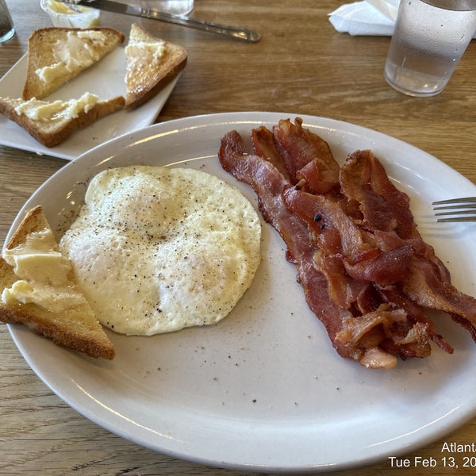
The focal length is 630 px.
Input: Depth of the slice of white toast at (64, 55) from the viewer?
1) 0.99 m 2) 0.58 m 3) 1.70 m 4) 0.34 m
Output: 2)
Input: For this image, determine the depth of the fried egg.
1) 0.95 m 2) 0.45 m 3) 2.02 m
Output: 2)
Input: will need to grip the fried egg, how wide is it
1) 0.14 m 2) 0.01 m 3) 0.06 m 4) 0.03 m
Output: 1)
